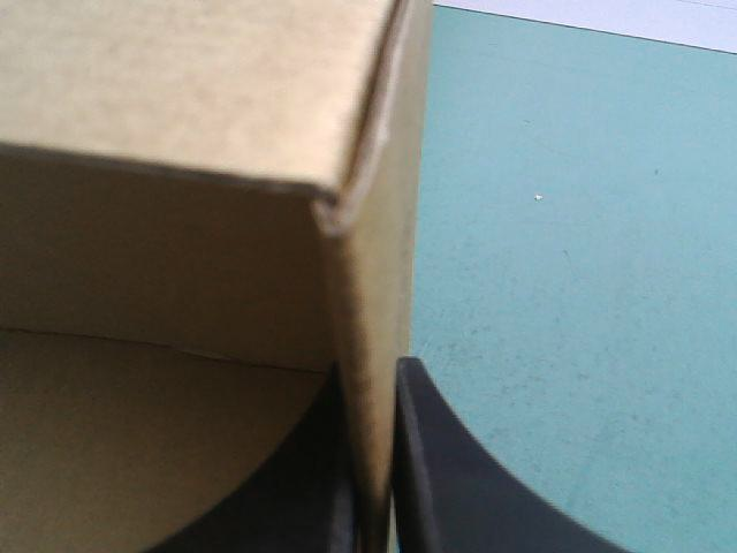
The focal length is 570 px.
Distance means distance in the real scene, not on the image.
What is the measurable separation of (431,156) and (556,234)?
0.286ft

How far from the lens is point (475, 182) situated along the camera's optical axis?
1.091 ft

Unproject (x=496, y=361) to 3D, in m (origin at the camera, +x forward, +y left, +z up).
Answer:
(0.265, -0.061, -0.052)

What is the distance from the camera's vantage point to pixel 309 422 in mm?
92

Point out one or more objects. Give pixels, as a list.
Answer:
- box (174, 230)

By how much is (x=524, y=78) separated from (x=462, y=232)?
0.485 feet

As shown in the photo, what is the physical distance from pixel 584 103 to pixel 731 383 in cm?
19.8

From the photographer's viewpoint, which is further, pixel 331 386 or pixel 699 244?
pixel 699 244

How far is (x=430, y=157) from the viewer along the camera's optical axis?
1.127 feet

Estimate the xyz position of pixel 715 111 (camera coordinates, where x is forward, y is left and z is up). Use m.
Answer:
(0.382, -0.232, 0.092)

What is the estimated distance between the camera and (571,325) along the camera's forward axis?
0.913 feet

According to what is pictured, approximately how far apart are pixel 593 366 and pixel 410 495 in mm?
215

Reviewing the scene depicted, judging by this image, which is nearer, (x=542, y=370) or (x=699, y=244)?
(x=542, y=370)

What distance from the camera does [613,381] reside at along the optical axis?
0.857 feet

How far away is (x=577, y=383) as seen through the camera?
260 mm

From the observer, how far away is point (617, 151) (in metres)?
0.35

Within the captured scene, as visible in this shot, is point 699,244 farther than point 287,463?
Yes

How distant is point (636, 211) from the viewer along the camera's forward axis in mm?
324
